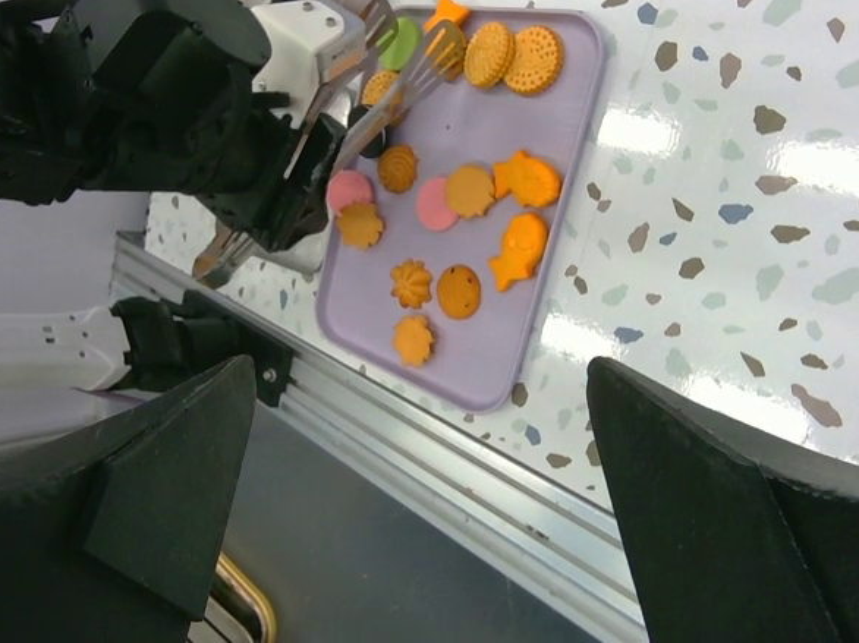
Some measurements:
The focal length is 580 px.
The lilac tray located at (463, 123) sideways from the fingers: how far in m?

0.03 metres to the right.

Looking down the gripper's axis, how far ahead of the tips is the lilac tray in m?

About 0.32 metres.

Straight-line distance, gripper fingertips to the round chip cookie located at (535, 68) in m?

About 0.33 metres.

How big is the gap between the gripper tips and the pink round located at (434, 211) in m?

About 0.34 metres.

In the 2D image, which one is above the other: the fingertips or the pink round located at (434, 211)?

The pink round located at (434, 211).

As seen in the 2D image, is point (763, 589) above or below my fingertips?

Below.

